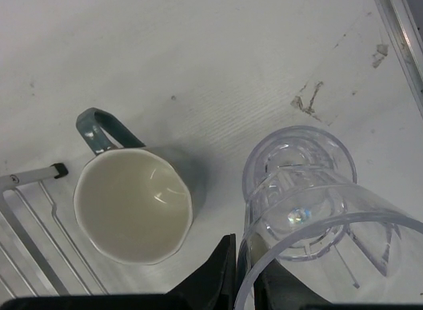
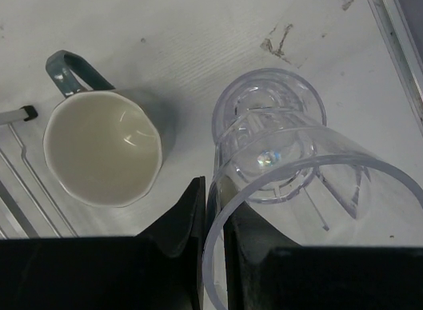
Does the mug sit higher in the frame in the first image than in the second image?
No.
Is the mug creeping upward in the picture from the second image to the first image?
No.
